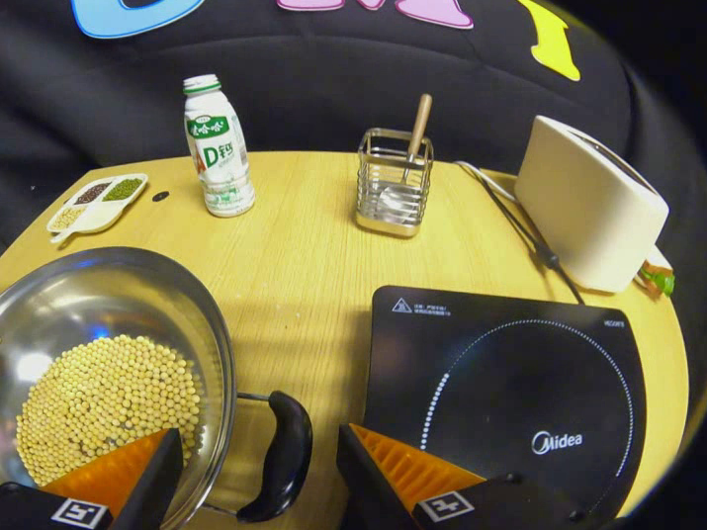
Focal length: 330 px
What's the z-distance of the pot @ (55, 318) from the camera? (in m) Digits only. 0.186
Estimate the distance from the camera to the black induction cooktop @ (510, 397). (in m) Digits only. 0.176
Need depth of the white drink bottle @ (217, 145) from the camera. (in m) Digits only. 0.307
